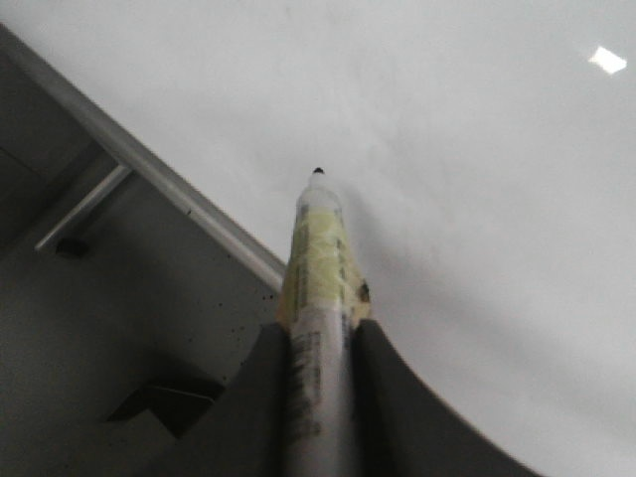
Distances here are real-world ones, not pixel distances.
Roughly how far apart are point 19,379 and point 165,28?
1.125 meters

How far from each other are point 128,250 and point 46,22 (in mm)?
927

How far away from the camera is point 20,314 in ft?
3.783

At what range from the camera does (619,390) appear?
20.0cm

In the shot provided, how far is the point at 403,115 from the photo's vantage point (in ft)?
0.689

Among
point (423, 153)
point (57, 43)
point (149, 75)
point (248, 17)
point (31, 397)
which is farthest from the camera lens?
point (31, 397)

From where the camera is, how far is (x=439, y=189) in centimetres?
21.2

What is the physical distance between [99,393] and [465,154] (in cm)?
111.6

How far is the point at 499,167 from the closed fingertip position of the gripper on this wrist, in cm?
11.9

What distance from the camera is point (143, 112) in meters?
0.303

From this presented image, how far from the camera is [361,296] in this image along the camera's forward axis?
0.132 metres

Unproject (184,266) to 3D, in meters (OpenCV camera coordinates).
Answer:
(-0.329, 0.093, 1.166)

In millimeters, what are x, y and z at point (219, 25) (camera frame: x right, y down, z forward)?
(-52, -102, 247)

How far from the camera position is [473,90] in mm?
191

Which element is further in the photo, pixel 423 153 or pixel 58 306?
pixel 58 306

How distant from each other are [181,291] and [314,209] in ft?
3.490

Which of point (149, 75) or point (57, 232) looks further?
point (57, 232)

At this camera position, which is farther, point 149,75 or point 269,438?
point 149,75

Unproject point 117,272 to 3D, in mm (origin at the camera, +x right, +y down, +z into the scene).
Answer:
(-490, 107, 1172)

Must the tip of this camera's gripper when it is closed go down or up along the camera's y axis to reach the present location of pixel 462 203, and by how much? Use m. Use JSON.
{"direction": "up", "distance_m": 0.042}

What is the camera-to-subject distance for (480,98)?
0.624ft

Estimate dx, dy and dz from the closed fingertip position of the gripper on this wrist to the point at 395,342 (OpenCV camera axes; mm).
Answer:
(38, 28, 139)

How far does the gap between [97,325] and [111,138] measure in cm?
94.5

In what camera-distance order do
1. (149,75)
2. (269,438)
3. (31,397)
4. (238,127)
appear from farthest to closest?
1. (31,397)
2. (149,75)
3. (238,127)
4. (269,438)

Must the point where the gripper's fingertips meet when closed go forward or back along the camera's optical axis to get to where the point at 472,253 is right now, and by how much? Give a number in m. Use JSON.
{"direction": "forward", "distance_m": 0.097}

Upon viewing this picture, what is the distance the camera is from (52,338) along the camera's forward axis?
3.717 ft
